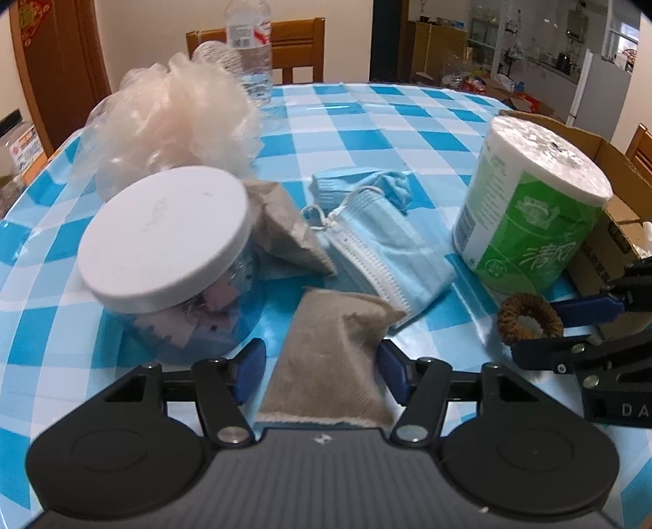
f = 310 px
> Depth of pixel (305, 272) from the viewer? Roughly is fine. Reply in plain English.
From where the picture was taken, pixel (305, 272) is about 8 inches away.
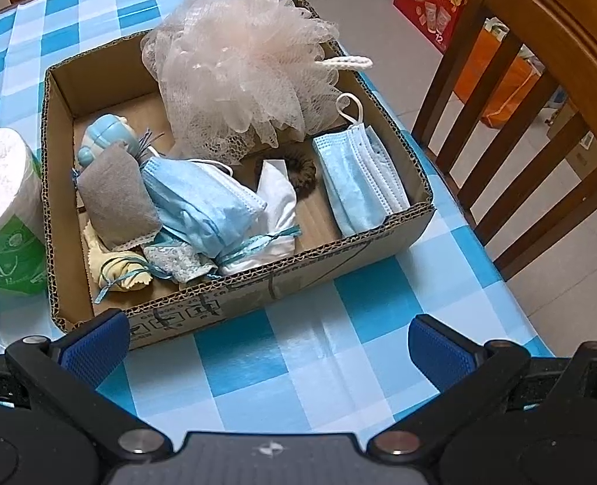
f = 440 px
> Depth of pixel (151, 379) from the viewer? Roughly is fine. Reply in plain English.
From where the picture was taken, pixel (151, 379) is about 11 inches away.
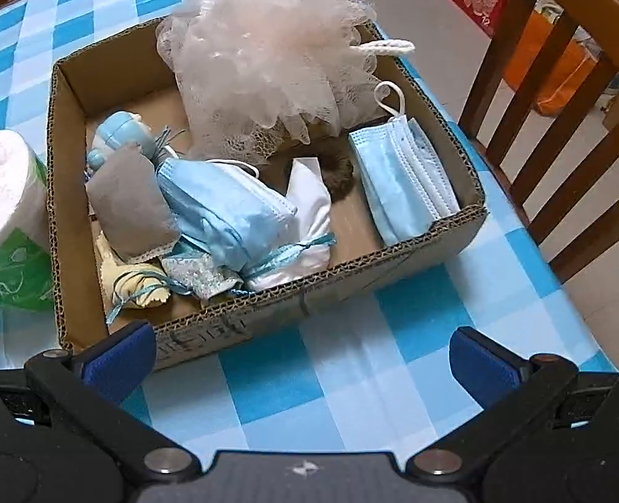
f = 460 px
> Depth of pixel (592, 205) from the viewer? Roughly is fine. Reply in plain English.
From where the picture was taken, pixel (592, 205) is about 45 inches away.
